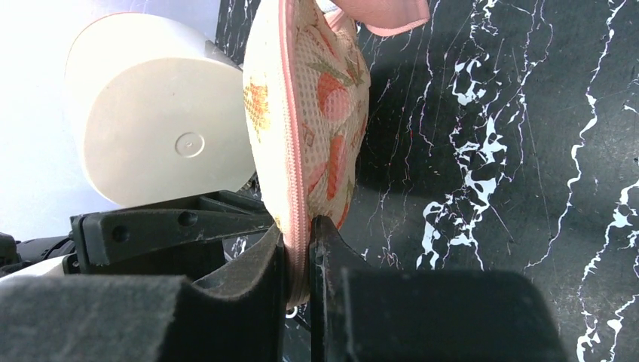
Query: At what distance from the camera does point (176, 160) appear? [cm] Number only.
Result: 42.4
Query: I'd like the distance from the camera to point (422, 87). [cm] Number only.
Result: 32.4
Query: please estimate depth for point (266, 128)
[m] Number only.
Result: 0.119
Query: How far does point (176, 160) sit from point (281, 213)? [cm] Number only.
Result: 35.4
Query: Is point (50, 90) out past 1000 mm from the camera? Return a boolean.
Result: False
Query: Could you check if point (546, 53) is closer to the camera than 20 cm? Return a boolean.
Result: False
